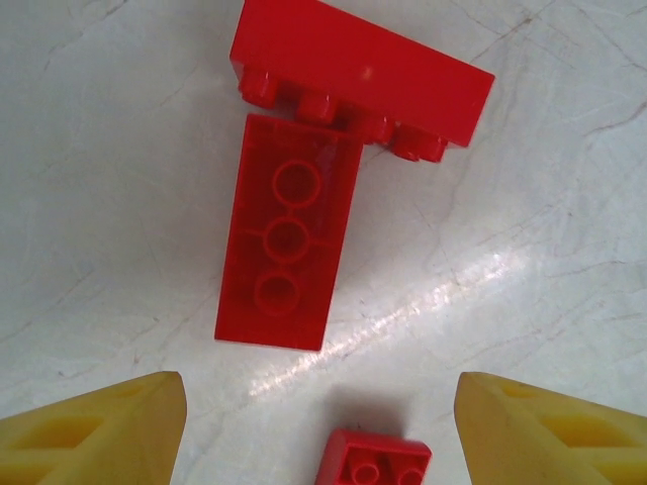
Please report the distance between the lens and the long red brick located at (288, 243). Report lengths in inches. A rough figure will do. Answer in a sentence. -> The long red brick located at (288, 243) sits 4 inches from the camera.
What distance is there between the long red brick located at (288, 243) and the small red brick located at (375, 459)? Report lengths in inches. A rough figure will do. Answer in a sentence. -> In the real scene, the long red brick located at (288, 243) and the small red brick located at (375, 459) are separated by 3 inches, point to point.
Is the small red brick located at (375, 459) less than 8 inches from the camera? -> Yep
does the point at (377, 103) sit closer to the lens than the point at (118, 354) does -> Yep
